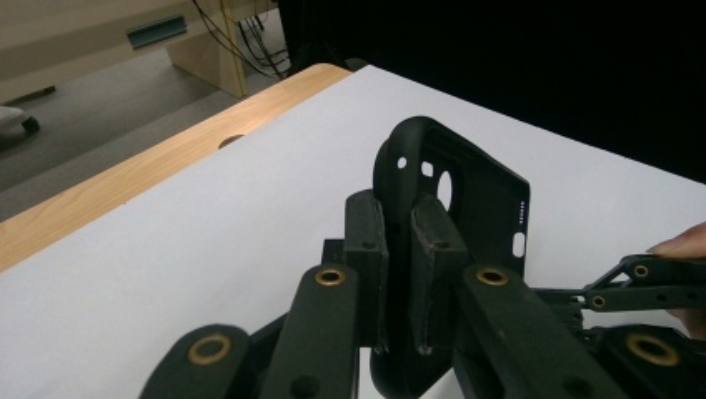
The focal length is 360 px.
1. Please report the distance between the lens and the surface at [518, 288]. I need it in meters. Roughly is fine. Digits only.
0.07
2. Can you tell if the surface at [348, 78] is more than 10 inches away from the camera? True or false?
True
